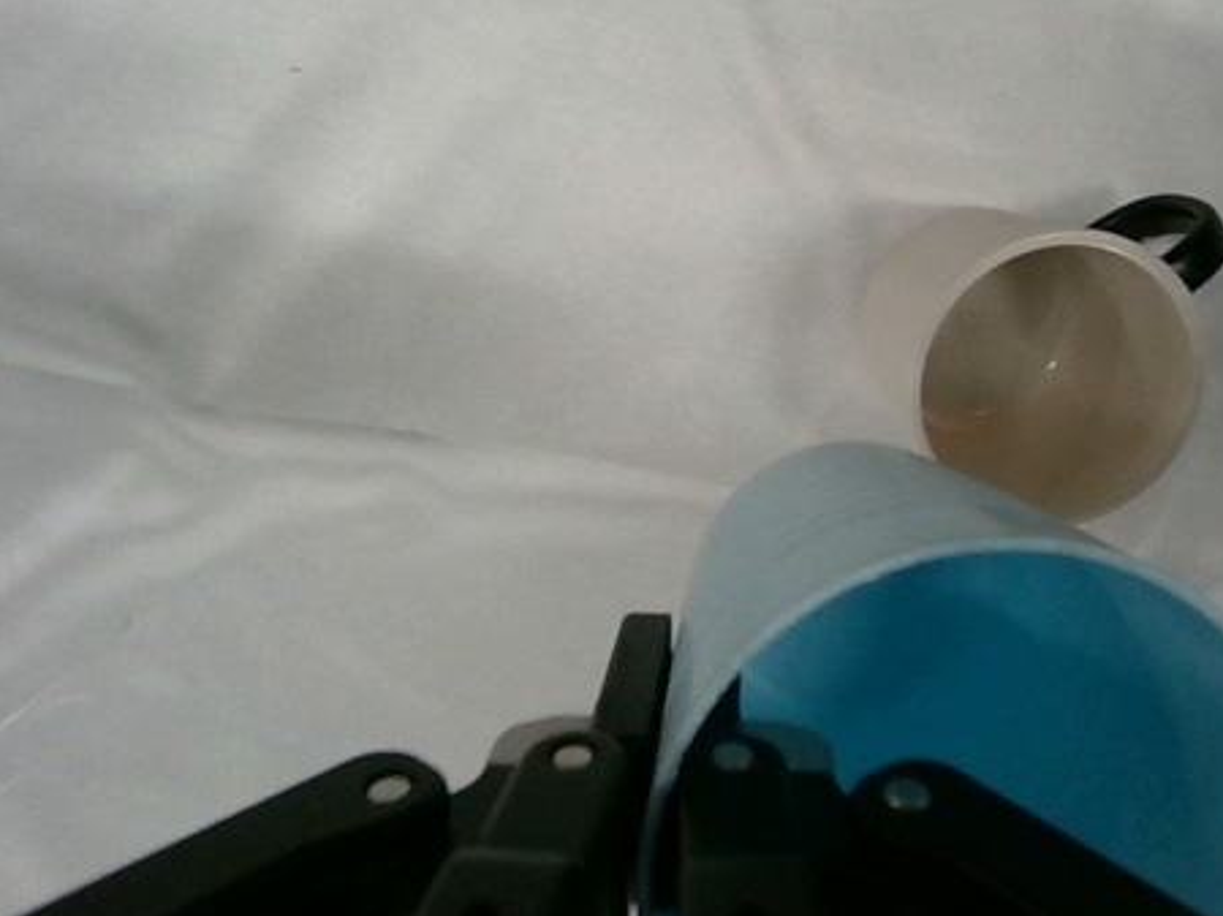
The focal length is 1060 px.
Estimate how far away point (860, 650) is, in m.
0.191
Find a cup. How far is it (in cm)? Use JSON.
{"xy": [1042, 357], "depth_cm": 39.1}
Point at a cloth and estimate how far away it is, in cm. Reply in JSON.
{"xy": [425, 66], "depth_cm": 35.3}
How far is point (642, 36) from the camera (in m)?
0.359
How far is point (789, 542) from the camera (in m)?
0.139
